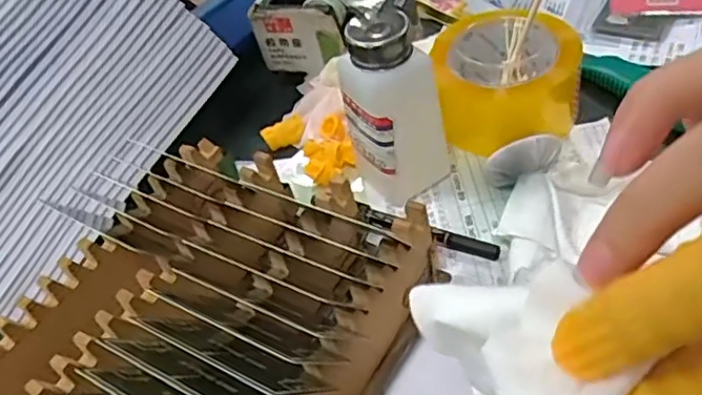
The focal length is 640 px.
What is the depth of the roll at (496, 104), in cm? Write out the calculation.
Edge pixels: (429, 55), (582, 55)
True span ≈ 11.6 cm
Span in the image = 582 - 429 = 153 px
Depth = focal length × true span / span in the image = 640 × 11.6 / 153 = 48.5 cm
